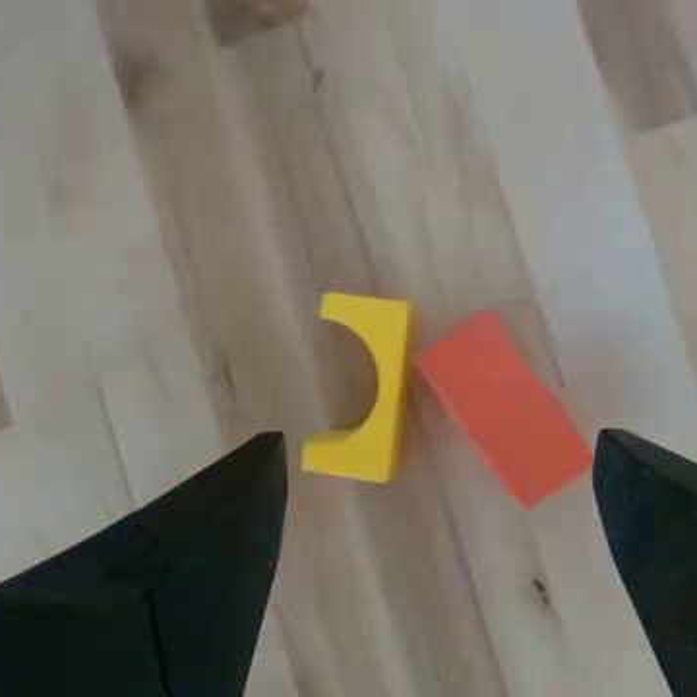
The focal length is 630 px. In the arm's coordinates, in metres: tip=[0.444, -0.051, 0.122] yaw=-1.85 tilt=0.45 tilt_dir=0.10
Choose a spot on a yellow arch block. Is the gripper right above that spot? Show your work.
Yellow arch block: pixel (392, 392)
Spot straight below the gripper: (467, 426)
Gap right in the image ≈ -0.024 m
Gap up in the image ≈ 0.012 m
Image right, in the arm's axes = (cos(yaw), sin(yaw)) = (cos(-1.85), sin(-1.85)) = (-0.276, -0.961)
Image up, in the arm's axes = (-sin(yaw), cos(yaw)) = (0.961, -0.276)
Move = gap right · image right + gap up · image up = -0.024 · (-0.276, -0.961) + 0.012 · (0.961, -0.276) = (0.018, 0.020) m
Goal = tip + move = (0.444, -0.051) + (0.018, 0.020) = (0.462, -0.031) m
Distance to move = √(0.018² + 0.020²) = 0.027 m
Lined up (within 0.02 m)? 0.027 ≥ 0.02, so no
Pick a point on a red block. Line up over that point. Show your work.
Red block: pixel (502, 405)
Spot straight below the gripper: (467, 426)
Gap right in the image ≈ 0.011 m
Gap up in the image ≈ 0.007 m
Image right, in the arm's axes = (cos(yaw), sin(yaw)) = (cos(-1.85), sin(-1.85)) = (-0.276, -0.961)
Image up, in the arm's axes = (-sin(yaw), cos(yaw)) = (0.961, -0.276)
Move = gap right · image right + gap up · image up = 0.011 · (-0.276, -0.961) + 0.007 · (0.961, -0.276) = (0.004, -0.013) m
Goal = tip + move = (0.444, -0.051) + (0.004, -0.013) = (0.448, -0.064) m
Distance to move = √(0.004² + (-0.013)²) = 0.014 m
Lined up to begin with (within 0.02 m)? 0.014 < 0.02, so yes
